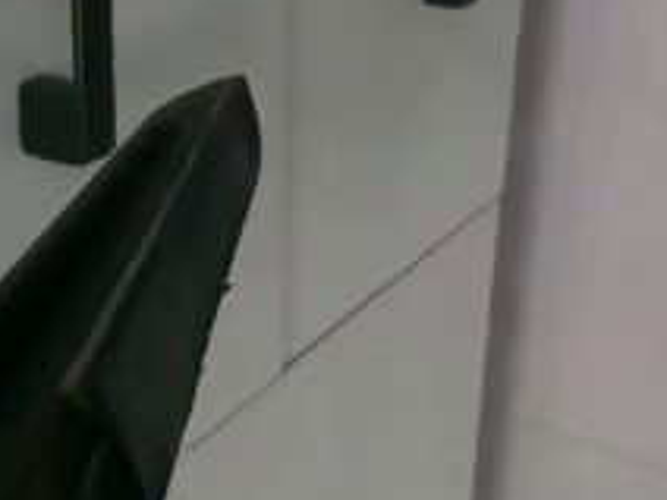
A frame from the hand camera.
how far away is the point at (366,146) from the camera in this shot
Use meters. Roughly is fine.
0.46m

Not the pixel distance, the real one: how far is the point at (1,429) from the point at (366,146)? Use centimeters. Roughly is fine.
38cm

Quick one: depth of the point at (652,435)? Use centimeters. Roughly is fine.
73cm

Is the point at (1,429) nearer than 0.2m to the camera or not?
Yep

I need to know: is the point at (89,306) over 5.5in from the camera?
Nope

